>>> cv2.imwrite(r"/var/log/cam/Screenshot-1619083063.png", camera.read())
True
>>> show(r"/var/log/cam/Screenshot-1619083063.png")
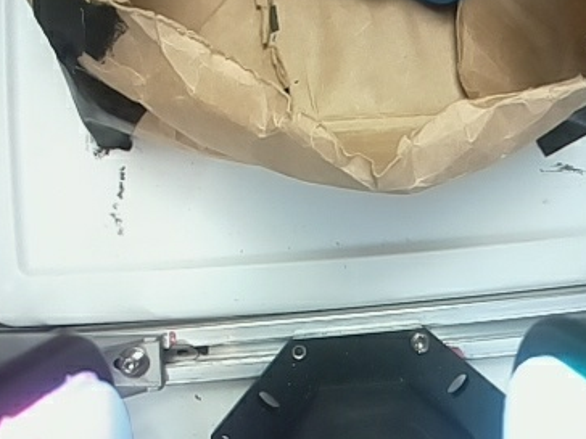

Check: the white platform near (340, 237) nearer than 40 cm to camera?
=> Yes
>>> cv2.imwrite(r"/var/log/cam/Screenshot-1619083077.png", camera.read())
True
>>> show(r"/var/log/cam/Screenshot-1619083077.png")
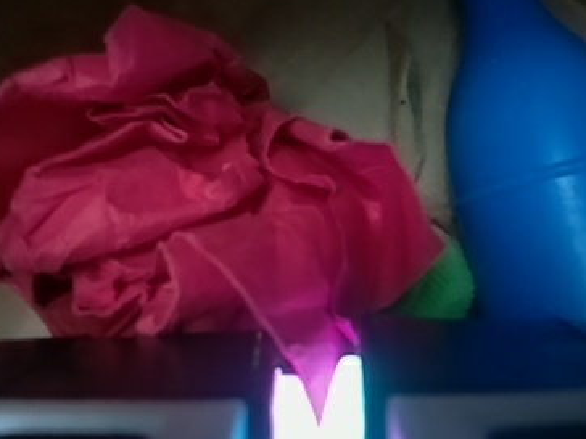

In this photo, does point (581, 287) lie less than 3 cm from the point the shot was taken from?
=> No
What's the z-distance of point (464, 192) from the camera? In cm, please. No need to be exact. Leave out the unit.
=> 9
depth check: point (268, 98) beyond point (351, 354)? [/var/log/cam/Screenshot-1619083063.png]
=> No
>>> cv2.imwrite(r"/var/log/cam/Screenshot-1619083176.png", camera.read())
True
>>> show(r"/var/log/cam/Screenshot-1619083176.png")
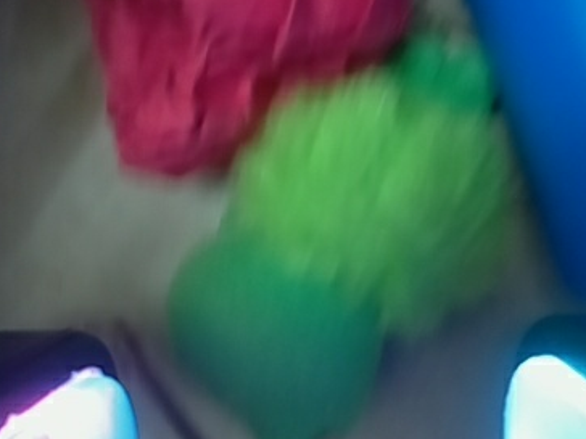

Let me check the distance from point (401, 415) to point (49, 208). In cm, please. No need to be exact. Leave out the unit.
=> 8
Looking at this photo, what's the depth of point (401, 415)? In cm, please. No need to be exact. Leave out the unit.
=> 10
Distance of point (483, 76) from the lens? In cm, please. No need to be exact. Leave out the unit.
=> 9
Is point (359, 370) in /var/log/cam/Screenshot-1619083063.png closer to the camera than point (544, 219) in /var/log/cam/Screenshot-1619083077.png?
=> No
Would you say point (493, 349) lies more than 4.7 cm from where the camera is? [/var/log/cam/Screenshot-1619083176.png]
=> Yes
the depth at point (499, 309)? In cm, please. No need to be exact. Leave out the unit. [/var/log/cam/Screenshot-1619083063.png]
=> 28
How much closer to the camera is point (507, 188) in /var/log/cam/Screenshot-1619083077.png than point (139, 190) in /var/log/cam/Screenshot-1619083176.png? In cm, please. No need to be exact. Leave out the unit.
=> 3
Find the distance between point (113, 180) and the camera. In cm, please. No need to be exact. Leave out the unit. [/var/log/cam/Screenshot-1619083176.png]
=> 11
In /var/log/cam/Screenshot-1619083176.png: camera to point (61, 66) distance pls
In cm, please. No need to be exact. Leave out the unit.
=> 10
